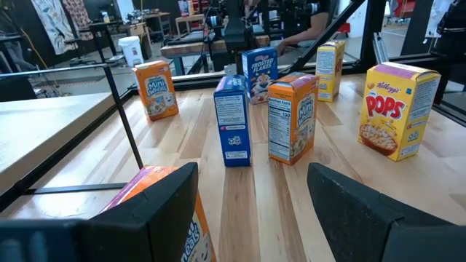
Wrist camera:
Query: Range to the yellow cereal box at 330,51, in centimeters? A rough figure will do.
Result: About 49 centimeters.
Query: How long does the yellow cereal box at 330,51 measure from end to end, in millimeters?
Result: Best guess, 134 millimeters.
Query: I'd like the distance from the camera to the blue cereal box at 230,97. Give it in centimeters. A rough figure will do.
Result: Looks like 31 centimeters.
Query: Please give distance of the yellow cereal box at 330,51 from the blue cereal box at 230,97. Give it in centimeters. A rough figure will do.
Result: The distance is about 30 centimeters.
